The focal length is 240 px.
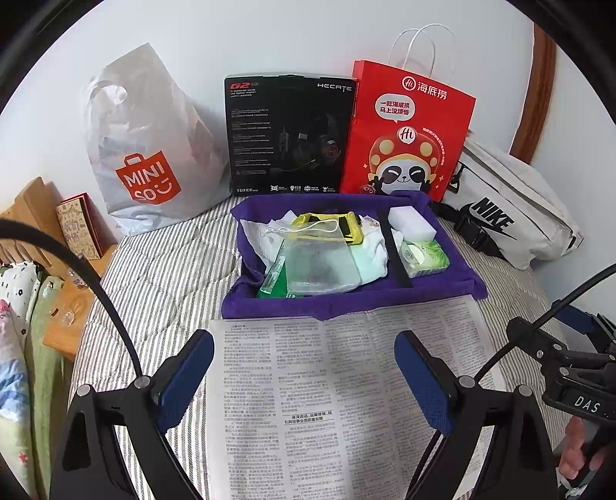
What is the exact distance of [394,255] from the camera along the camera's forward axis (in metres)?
0.323

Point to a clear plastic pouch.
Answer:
[322, 263]

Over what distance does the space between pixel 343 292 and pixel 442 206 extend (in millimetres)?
339

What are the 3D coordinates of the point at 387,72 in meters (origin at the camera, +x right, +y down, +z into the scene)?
(0.129, -0.304, 0.257)

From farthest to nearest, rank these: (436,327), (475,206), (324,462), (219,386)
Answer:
(475,206) > (436,327) > (219,386) > (324,462)

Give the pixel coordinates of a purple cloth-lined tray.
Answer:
[347, 304]

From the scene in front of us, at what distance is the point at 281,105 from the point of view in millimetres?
308

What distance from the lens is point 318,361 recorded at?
0.795ft

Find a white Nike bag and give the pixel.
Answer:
[512, 207]

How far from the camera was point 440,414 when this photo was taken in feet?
0.204

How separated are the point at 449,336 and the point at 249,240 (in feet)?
0.982

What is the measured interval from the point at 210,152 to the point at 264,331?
30.5cm

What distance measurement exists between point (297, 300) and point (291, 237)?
0.341ft

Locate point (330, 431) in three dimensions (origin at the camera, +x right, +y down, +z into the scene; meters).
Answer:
(0.025, 0.163, 0.191)

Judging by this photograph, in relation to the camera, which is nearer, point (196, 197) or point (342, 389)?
point (342, 389)

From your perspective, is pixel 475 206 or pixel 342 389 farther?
pixel 475 206

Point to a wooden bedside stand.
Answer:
(67, 316)

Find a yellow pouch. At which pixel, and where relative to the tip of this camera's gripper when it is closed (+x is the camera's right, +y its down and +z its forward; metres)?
(343, 227), offset (0.057, -0.093, 0.208)

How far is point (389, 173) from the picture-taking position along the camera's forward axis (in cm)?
39.4

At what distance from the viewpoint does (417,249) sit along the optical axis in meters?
0.325

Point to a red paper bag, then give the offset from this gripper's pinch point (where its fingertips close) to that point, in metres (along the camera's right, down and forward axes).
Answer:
(408,134), offset (0.184, -0.268, 0.209)

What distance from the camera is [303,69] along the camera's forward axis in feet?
1.060

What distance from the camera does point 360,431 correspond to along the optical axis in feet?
0.626
